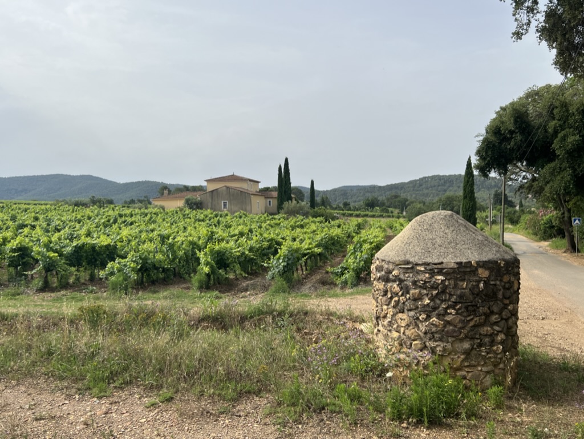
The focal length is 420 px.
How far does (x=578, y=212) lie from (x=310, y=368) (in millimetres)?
22453

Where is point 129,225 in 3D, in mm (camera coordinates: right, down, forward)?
(-9364, 362, 24484)

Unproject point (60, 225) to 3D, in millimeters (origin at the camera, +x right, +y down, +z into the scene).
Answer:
(-12731, 344, 23297)

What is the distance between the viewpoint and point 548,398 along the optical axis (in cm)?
496

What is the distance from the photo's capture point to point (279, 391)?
4980mm

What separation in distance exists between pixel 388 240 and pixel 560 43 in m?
14.2

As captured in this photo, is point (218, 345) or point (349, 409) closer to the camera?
point (349, 409)

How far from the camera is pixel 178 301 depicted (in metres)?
10.7

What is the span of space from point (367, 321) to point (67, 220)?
25.0 metres

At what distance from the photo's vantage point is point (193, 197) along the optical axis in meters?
56.4

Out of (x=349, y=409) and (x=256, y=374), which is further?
(x=256, y=374)

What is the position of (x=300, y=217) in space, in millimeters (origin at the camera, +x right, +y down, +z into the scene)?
(654, -180, 33531)

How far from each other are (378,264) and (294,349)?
1722mm

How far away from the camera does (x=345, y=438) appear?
4.12m

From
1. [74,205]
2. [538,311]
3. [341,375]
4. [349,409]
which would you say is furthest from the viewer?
[74,205]

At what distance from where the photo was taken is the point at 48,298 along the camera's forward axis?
11.5m

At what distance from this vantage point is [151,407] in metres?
4.81

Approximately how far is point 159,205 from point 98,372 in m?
56.4

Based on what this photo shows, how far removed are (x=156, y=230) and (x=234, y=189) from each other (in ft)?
112

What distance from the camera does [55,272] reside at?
13562 millimetres

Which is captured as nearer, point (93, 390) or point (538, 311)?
point (93, 390)

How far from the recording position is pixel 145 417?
15.1 ft

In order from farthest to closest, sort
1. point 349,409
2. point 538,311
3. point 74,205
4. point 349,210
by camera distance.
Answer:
point 349,210, point 74,205, point 538,311, point 349,409
